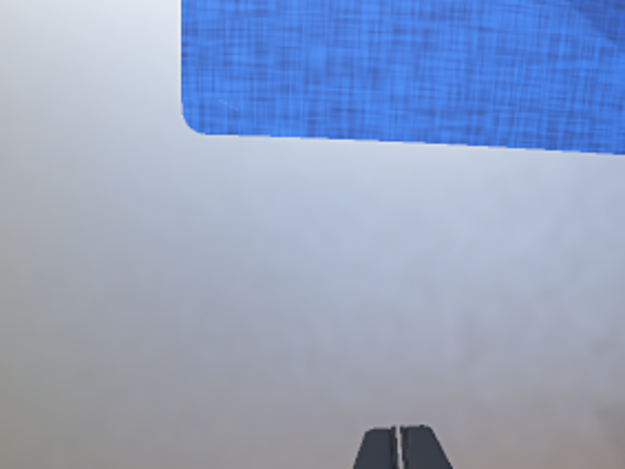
Operator: Now find how far the spot at pixel [27, 434] is from the spot at pixel [38, 167].
(A) 115.9 centimeters
(B) 62.7 centimeters
(C) 18.4 centimeters
(D) 33.9 centimeters
Robot: C
Operator: I'd like the distance from the camera to the spot at pixel [266, 133].
(A) 31.0 centimeters
(B) 21.2 centimeters
Robot: A
Operator: Please report the distance between the lens and the spot at pixel [151, 235].
(A) 55.4 centimeters
(B) 33.6 centimeters
Robot: B
Operator: the camera and the spot at pixel [38, 167] more than 80 centimeters apart?
(A) No
(B) Yes
Robot: A
Operator: What depth does the camera see the spot at pixel [54, 178] at?
(A) 32.7 centimeters
(B) 5.1 centimeters
(C) 9.5 centimeters
(D) 17.6 centimeters
Robot: A
Operator: The spot at pixel [27, 434] closer than 60 centimeters to the lens?
(A) No
(B) Yes
Robot: B
